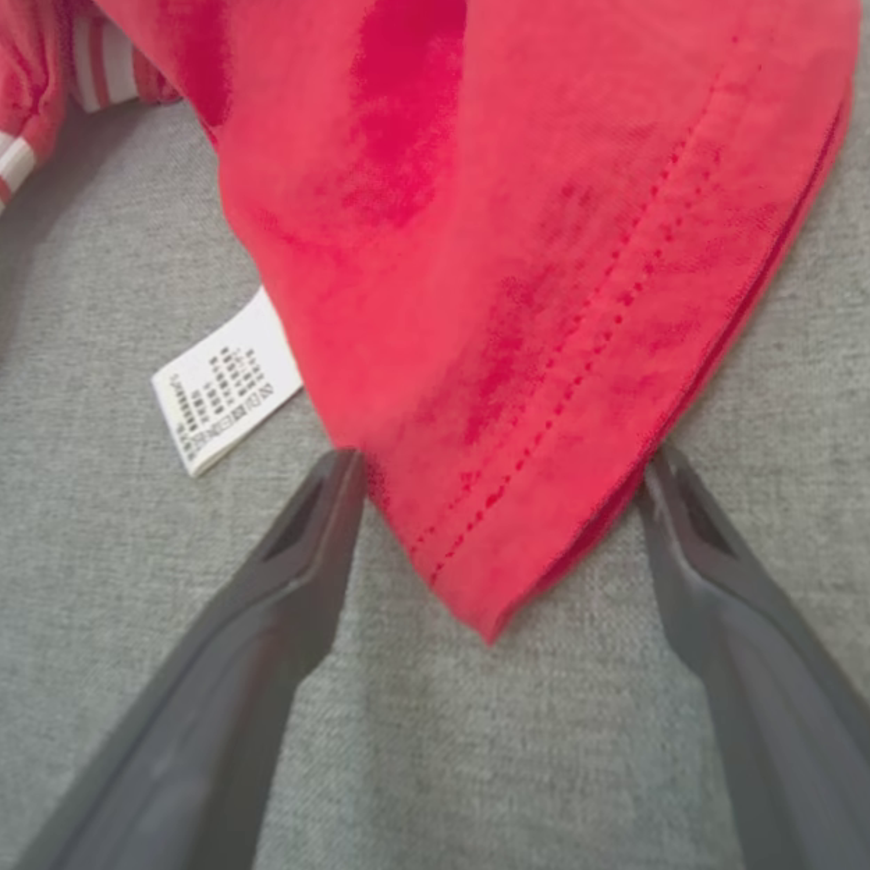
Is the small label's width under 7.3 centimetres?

Yes

